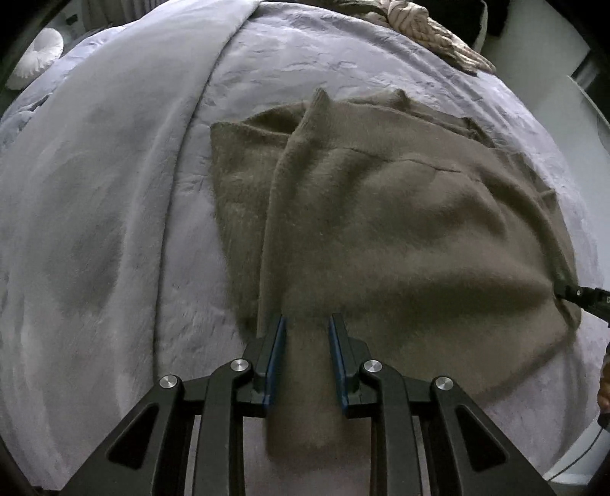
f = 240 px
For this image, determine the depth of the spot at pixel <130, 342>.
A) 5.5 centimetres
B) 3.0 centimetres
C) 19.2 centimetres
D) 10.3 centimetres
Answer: D
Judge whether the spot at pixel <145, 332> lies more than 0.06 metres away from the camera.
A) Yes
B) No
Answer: A
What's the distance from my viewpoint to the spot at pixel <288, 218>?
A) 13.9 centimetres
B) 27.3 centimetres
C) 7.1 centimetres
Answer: A
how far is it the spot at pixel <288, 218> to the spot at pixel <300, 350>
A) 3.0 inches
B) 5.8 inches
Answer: A
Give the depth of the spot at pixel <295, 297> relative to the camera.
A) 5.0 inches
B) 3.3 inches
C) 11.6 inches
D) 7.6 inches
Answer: A
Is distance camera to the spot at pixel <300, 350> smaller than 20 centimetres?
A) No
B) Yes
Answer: B
